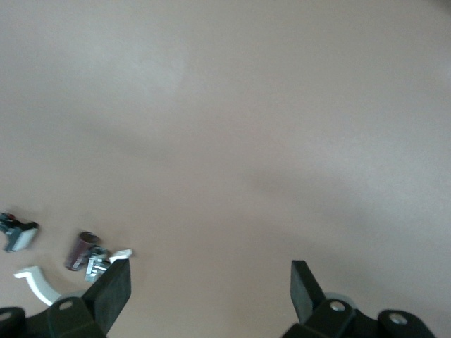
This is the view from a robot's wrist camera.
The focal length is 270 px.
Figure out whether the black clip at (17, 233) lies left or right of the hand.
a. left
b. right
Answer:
a. left
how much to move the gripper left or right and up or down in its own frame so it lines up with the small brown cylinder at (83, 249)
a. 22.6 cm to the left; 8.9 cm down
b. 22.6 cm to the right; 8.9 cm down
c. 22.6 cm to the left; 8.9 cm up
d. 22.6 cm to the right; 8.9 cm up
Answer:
a. 22.6 cm to the left; 8.9 cm down
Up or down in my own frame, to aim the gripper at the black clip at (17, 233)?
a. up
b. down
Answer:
b. down
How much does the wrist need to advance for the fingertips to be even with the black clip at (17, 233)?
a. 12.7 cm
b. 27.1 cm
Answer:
b. 27.1 cm
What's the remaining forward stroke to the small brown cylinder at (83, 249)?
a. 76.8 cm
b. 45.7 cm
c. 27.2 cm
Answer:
c. 27.2 cm
